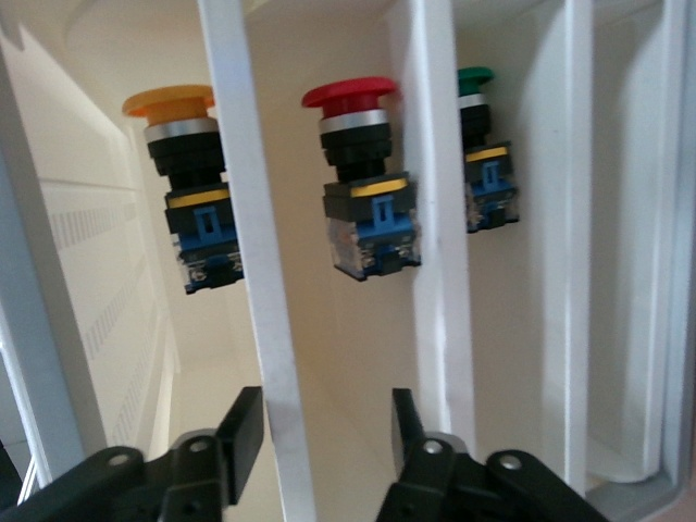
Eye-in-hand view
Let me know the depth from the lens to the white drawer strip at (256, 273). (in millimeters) Approximately 127 millimeters
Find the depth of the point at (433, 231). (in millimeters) Approximately 154 millimeters
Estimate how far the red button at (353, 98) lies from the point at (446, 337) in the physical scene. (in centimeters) Approximately 9.8 centimeters
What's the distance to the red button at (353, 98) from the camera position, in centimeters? Approximately 16.1 centimeters
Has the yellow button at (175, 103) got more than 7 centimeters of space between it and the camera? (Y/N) Y
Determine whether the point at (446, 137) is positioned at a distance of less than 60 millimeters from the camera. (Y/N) N
